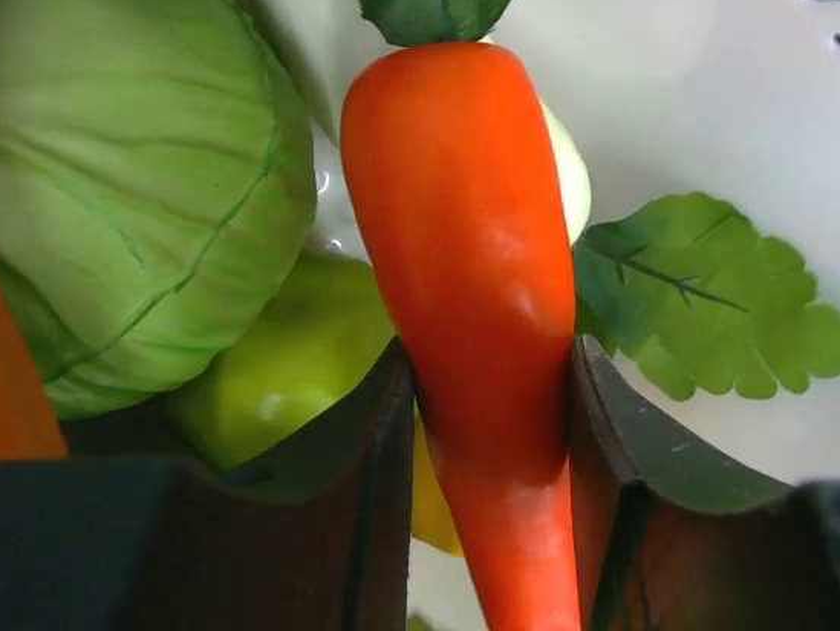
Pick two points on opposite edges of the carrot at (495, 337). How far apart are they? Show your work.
Actual size ≈ 3.1 cm
Endpoints: (412, 359), (574, 318)
Apparent size = √((574 − 412)² + (359 − 318)²) = 167 px
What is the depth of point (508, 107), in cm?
11.2
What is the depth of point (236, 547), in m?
0.047
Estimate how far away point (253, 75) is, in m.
0.130
